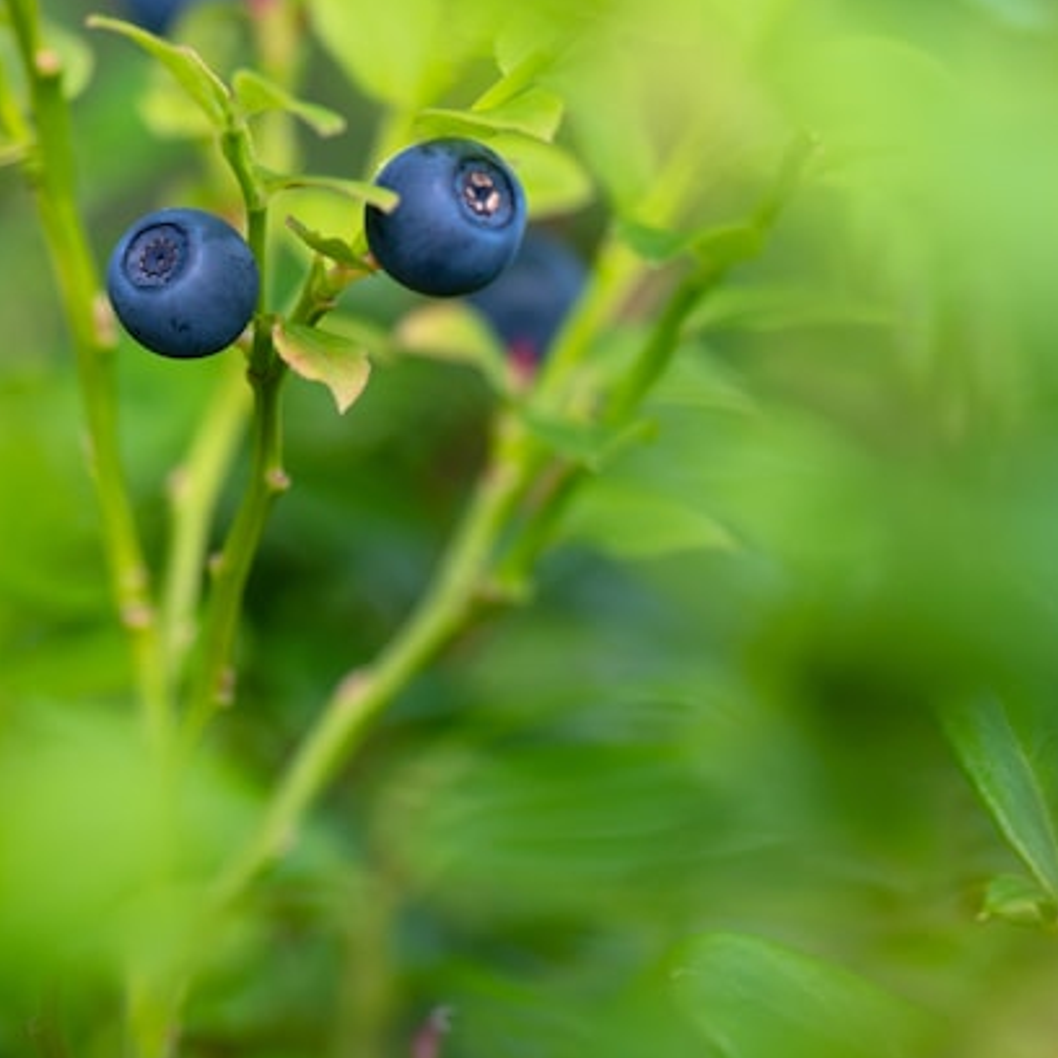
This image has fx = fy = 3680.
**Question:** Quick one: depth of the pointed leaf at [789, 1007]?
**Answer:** 6.9 in

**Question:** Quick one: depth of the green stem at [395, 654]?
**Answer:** 7.8 in

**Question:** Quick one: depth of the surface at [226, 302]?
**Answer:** 6.7 in

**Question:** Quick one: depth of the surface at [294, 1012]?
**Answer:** 8.6 in

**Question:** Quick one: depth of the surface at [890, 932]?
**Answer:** 8.3 in

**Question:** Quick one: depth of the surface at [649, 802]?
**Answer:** 8.4 in

